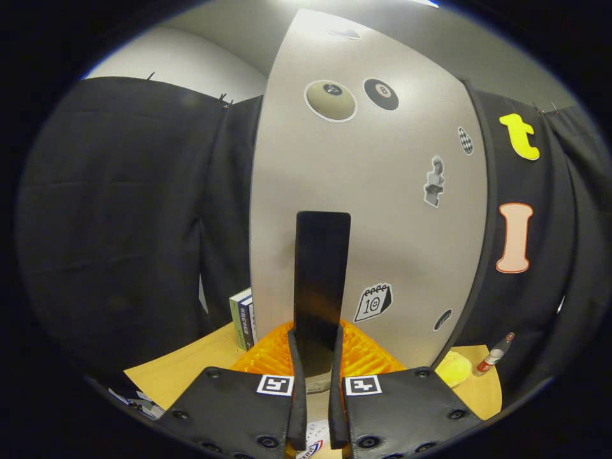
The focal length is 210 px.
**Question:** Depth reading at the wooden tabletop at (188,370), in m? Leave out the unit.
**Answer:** 0.24

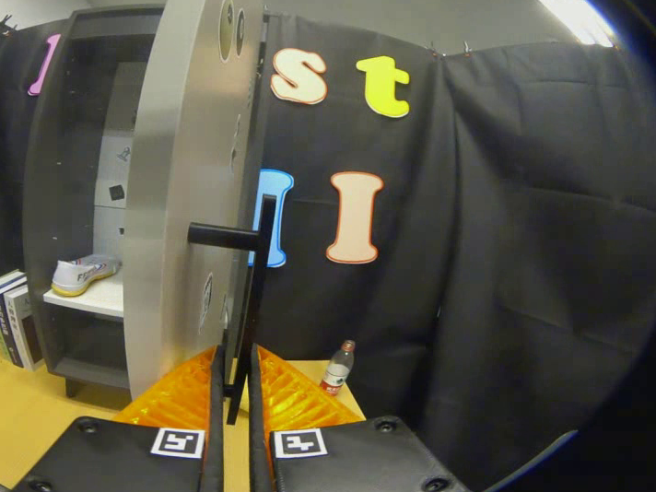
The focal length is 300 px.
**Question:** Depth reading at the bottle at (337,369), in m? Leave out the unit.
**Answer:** 0.40

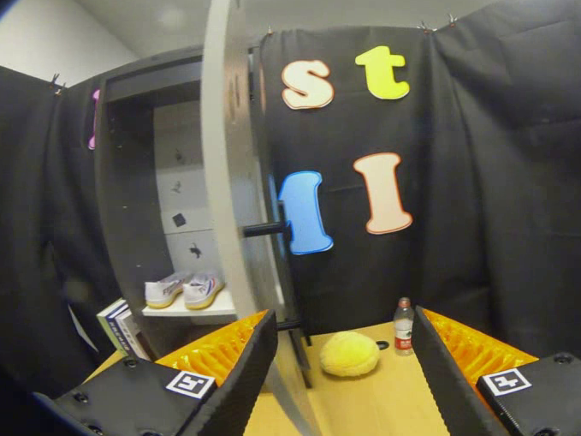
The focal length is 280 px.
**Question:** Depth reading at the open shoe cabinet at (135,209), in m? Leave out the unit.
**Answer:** 0.67

